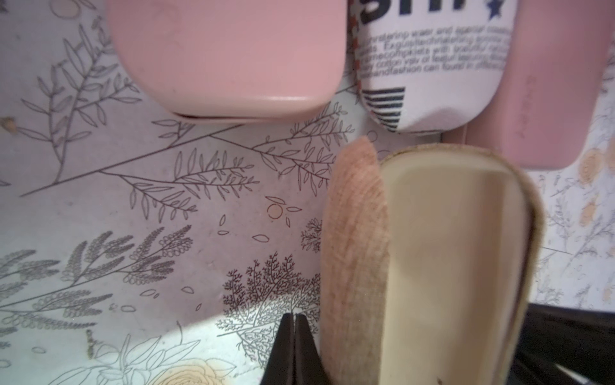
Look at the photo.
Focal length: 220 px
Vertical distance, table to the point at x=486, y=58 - 4 centimeters
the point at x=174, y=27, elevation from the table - 3 centimeters
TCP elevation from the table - 2 centimeters
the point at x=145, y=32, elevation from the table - 3 centimeters
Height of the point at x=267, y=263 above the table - 0 centimeters
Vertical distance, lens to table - 10 centimeters
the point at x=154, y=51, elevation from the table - 3 centimeters
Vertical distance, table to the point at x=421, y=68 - 3 centimeters
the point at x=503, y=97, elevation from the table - 3 centimeters
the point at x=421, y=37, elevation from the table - 3 centimeters
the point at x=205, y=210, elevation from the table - 0 centimeters
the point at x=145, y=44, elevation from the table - 3 centimeters
